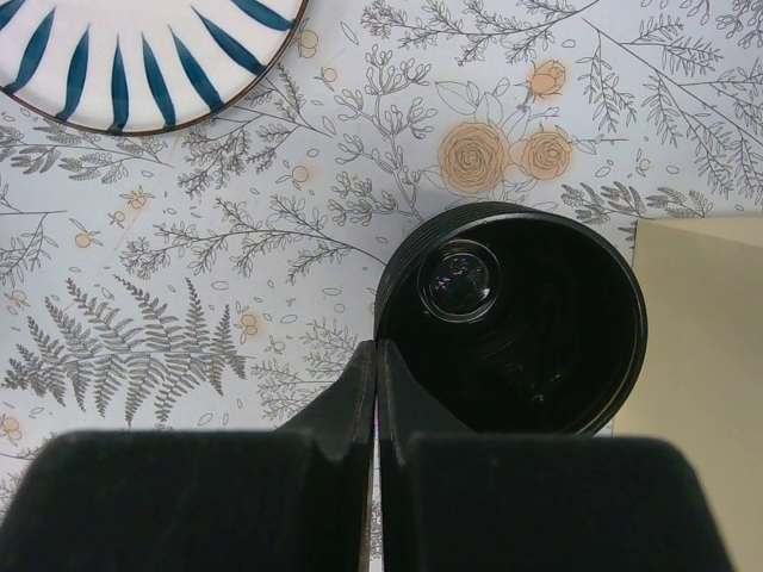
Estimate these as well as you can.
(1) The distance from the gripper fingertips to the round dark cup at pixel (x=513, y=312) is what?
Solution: ~9.8 centimetres.
